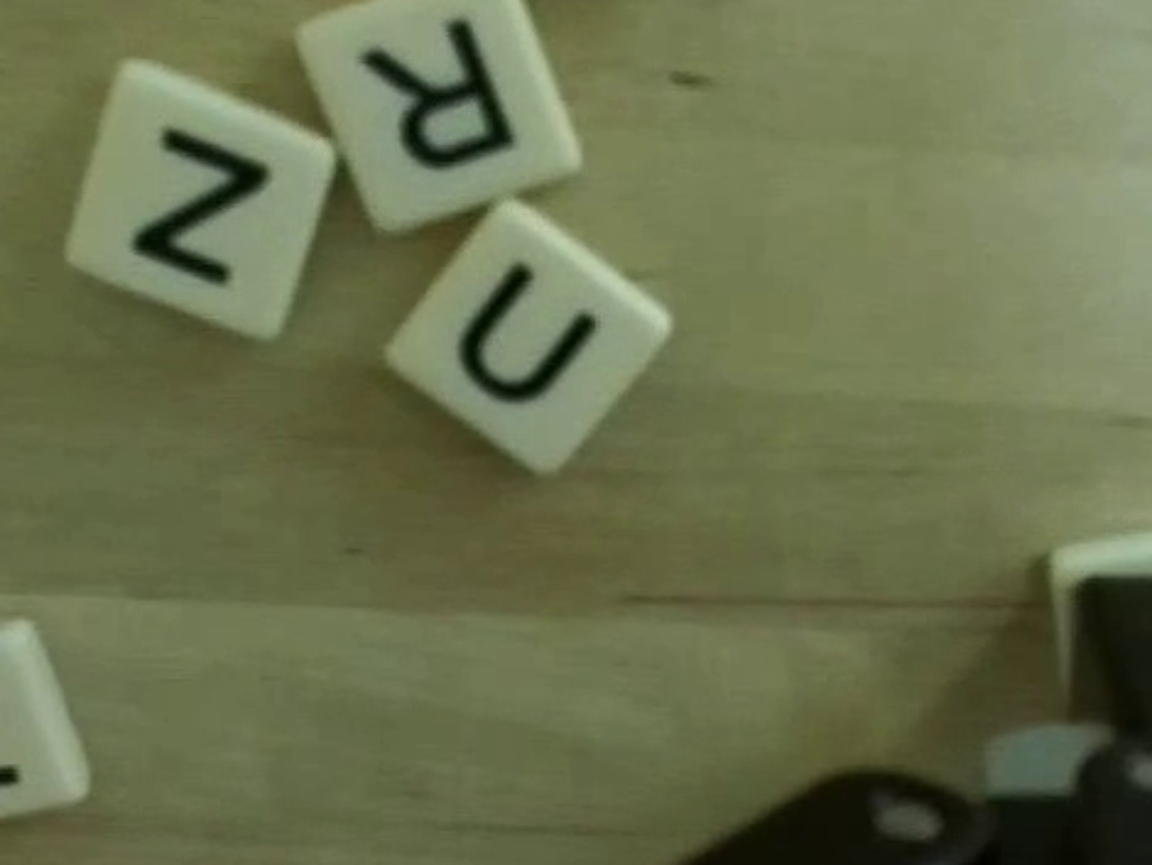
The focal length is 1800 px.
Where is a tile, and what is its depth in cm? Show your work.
Position in the image: (204, 187)
Edges: (92, 158), (309, 242)
Apparent size = √((309 - 92)² + (242 - 158)²) = 233 px
True size ≈ 1.9 cm
Distance from the camera = focal length × true size / apparent size = 1800 × 1.9 / 233 = 14.7 cm
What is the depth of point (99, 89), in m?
0.15
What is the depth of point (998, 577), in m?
0.17
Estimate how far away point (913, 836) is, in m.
0.12
